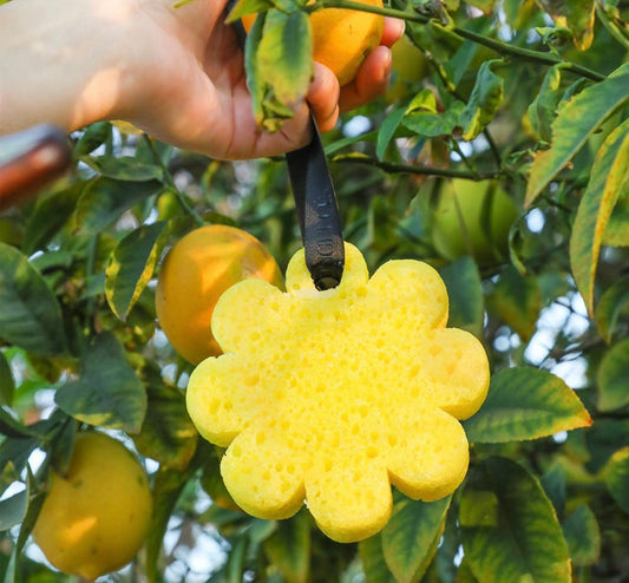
I need the width of the citrus fruit @ 205,283. 6.4 centimeters
Give your best guess for how wide the green leaf @ 525,407 is. 3.3 centimeters
Confirm or deny: the flower-shaped sponge @ 339,394 is wider than 5.4 centimeters. True or false? true
Which is more close to camera, the citrus fruit @ 205,283 or the flower-shaped sponge @ 339,394? the flower-shaped sponge
